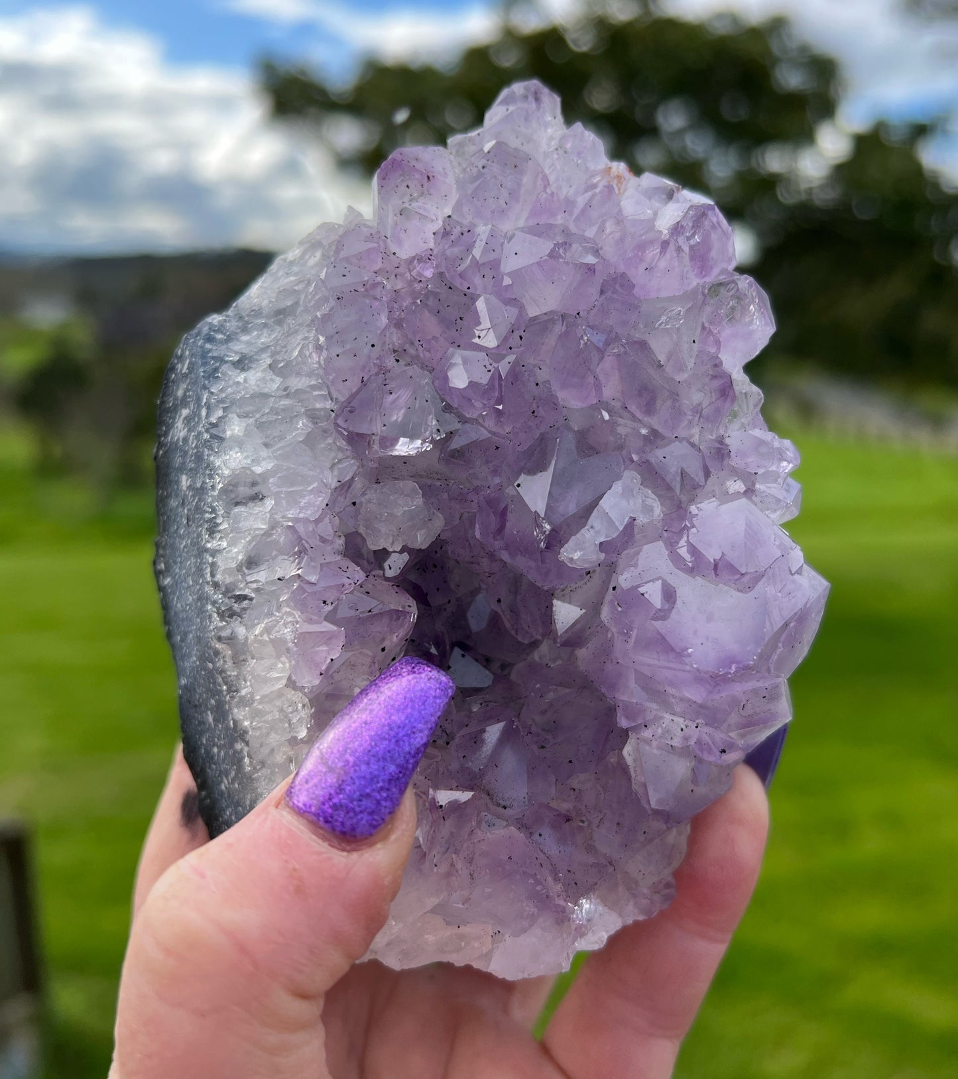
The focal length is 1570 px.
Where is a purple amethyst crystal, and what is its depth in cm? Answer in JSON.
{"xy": [494, 523], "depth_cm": 18.8}
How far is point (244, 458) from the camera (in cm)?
19.6
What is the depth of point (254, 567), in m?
0.191
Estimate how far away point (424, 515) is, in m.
0.188
